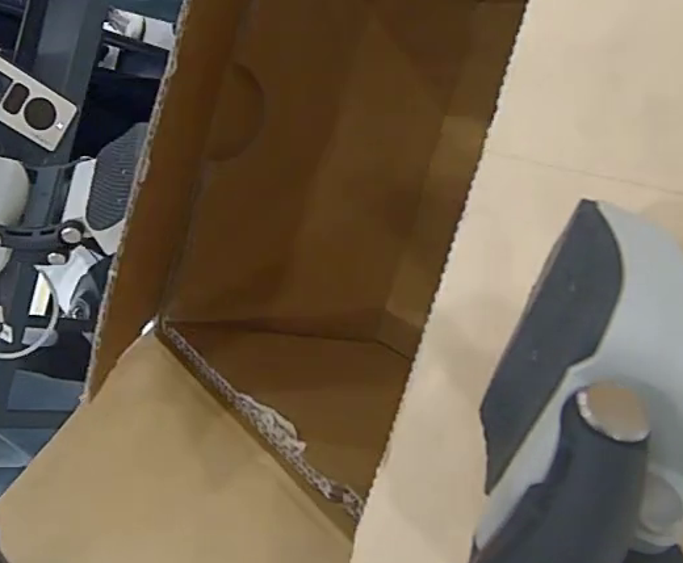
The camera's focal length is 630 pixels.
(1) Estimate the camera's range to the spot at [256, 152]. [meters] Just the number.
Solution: 0.320
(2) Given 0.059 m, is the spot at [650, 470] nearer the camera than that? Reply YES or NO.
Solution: NO
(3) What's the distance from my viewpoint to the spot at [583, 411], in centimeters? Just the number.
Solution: 8.2
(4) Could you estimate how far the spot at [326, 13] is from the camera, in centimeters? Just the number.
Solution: 31.2
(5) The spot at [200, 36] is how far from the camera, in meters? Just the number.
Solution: 0.273
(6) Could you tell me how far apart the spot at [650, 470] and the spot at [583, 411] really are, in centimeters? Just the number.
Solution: 1.4
